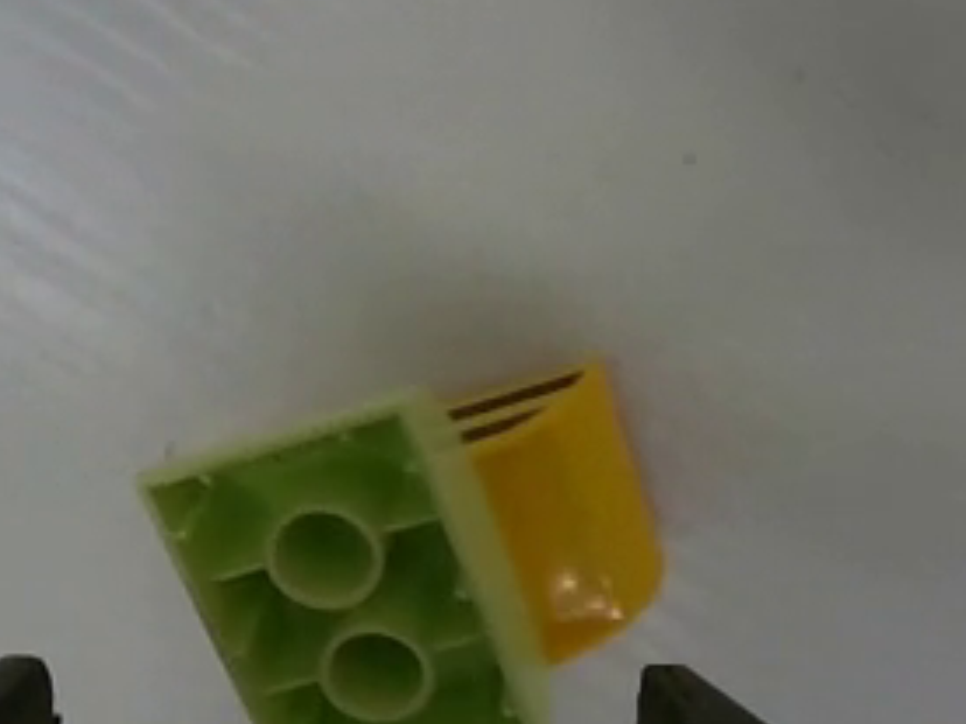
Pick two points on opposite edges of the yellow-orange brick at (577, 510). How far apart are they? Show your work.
Actual size ≈ 3.3 cm
Edge pixels: (527, 386), (624, 626)
Size in the image = √((624 - 527)² + (626 - 386)²) = 259 px
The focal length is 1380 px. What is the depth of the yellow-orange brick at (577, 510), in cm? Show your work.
Distance from the camera = focal length · actual size / size in the image = 1380 · 3.3 / 259 = 17.6 cm
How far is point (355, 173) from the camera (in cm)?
17.0
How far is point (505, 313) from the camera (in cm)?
17.6
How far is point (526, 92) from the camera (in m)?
0.163
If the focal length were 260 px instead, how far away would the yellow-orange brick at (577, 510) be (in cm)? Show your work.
Distance from the camera = focal length · actual size / size in the image = 260 · 3.3 / 259 = 3.3 cm
